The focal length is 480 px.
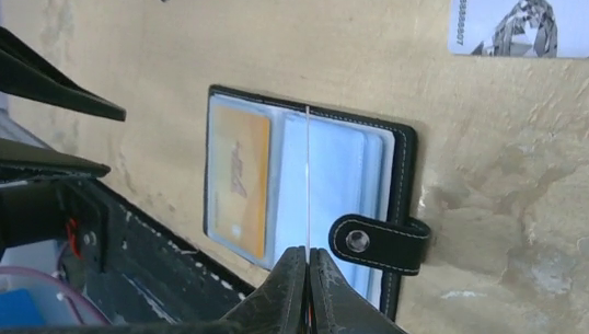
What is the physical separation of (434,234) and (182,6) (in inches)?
9.06

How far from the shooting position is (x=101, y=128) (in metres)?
0.45

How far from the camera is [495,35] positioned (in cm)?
17.7

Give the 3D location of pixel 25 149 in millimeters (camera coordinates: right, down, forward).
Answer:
(-140, -9, 253)

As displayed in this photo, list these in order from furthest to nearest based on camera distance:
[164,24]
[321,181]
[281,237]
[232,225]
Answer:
1. [164,24]
2. [232,225]
3. [281,237]
4. [321,181]

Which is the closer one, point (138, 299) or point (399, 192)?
point (399, 192)

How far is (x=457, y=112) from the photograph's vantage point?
0.630ft

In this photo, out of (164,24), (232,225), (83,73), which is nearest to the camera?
(232,225)

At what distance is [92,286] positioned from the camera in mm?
502

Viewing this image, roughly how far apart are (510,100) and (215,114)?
18.2 centimetres

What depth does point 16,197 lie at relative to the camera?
1.556ft

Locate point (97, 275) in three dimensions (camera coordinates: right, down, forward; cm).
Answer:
(-19.8, 11.0, 48.5)

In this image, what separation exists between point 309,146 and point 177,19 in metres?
0.15

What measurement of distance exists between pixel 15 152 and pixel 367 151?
0.573 ft

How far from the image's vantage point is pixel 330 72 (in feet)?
0.79

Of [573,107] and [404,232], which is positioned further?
[404,232]

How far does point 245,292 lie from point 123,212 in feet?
0.57

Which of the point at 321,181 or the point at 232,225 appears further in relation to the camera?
the point at 232,225

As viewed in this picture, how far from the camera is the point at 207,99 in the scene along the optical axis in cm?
32.1

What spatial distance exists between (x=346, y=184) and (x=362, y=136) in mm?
25

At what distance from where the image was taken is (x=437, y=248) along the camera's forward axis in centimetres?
20.6

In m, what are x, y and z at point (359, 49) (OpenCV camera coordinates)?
(0.031, -0.055, 0.225)

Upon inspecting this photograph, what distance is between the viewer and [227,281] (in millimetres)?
328
